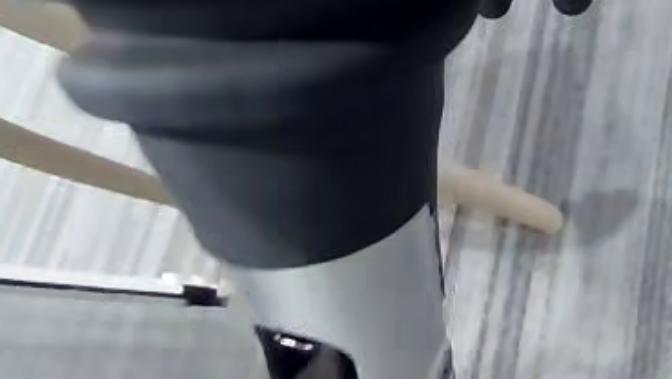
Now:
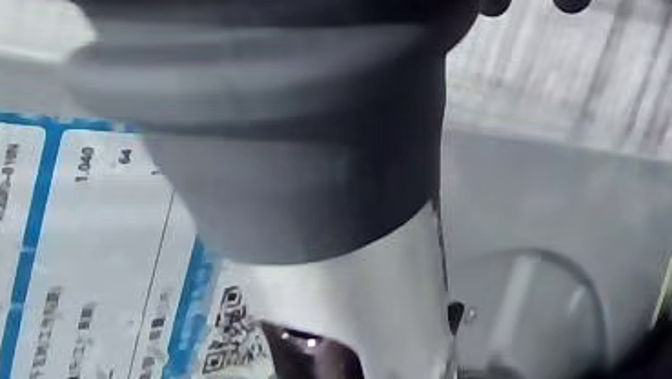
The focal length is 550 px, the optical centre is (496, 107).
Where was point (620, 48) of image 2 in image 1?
[455, 286]
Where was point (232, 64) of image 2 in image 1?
moved
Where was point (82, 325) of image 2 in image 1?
out of view
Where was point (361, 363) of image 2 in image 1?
on the gripper
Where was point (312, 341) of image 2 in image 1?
on the gripper
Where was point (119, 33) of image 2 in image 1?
on the gripper
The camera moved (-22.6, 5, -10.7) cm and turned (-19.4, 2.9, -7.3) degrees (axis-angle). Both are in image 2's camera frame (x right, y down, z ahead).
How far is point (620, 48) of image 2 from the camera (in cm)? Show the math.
Same point in image 1: (455, 286)
Lens distortion: small
Corrected for the turn = (455, 286) rotated by (19.4, -2.9, 7.3) degrees = (419, 87)
Shift in x = 419 − 620 = -201 px
Pixels from centre = 419 − 496 = -77 px
Depth = (focal length × move right − pixels from centre × move ahead) ÷ shift = (550 × (-22.6) − (-77) × (-10.7)) ÷ (-201) = (-12430 − 823.9) ÷ (-201) = -13253.9 ÷ (-201) = 65.9 cm
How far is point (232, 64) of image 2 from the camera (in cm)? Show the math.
Same point in image 1: it moved, so can't triangulate
Estimated depth ≈ 4.5 cm
